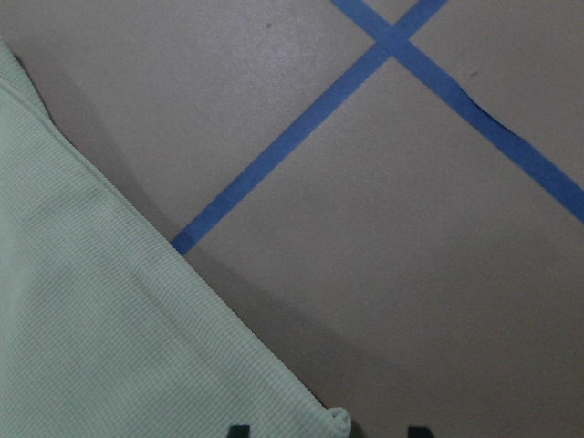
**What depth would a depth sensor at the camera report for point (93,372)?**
18.5 centimeters.

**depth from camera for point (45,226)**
20.7 centimeters.

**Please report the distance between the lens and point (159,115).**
21.9 centimeters.

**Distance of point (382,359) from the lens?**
17.5 centimeters.

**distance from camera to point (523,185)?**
17.2 centimeters.

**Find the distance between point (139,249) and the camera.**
19.7 centimeters.

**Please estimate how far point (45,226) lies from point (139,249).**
5.2 centimeters.

